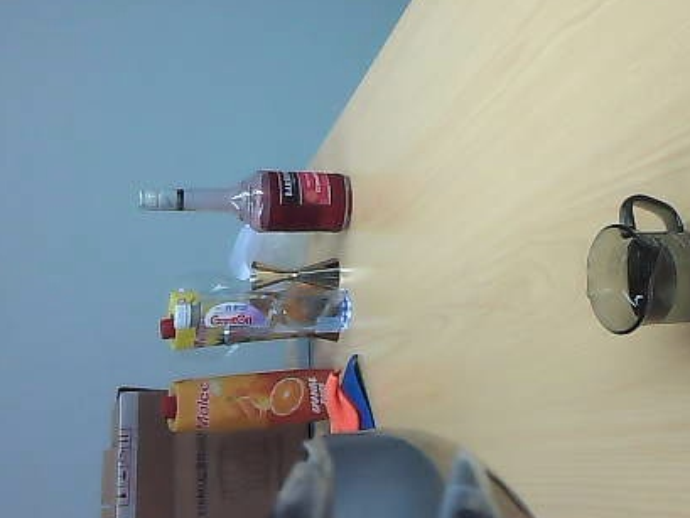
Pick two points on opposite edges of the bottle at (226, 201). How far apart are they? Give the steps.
True size ≈ 29.2 cm
Opposite edges: (139, 201), (351, 201)
Apparent size = 351 - 139 = 212 px
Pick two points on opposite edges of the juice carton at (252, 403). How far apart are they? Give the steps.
True size ≈ 7.8 cm
Opposite edges: (250, 373), (254, 427)
Apparent size = sqrt((254 - 250)^2 + (427 - 373)^2) = 54 px
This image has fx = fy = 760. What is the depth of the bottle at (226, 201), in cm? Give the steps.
Distance = focal length * true size / apparent size = 760 * 29.2 / 212 = 104.7 cm
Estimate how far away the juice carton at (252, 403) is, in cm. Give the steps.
Distance = focal length * true size / apparent size = 760 * 7.8 / 54 = 109.8 cm
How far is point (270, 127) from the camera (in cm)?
249.9
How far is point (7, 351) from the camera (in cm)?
198.6
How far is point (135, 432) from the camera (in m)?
1.211
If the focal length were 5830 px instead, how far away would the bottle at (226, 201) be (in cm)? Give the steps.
Distance = focal length * true size / apparent size = 5830 * 29.2 / 212 = 803.0 cm
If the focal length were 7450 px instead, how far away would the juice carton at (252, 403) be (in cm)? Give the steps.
Distance = focal length * true size / apparent size = 7450 * 7.8 / 54 = 1076.1 cm
